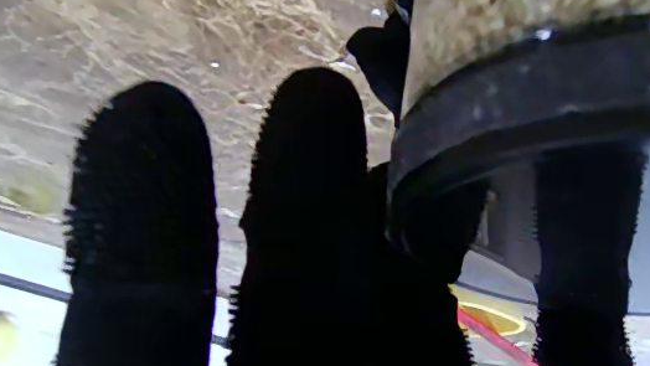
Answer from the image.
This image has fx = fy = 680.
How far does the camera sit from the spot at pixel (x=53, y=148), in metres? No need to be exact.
I'd say 0.35 metres.
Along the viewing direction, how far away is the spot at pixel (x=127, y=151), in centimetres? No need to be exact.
It's about 9 centimetres away.
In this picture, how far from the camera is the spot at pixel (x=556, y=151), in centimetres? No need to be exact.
Maybe 8 centimetres.
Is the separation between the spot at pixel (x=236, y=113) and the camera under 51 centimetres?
Yep.
